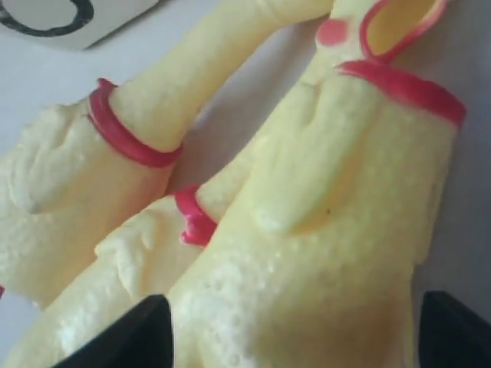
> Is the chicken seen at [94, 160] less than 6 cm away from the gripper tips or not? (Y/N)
N.
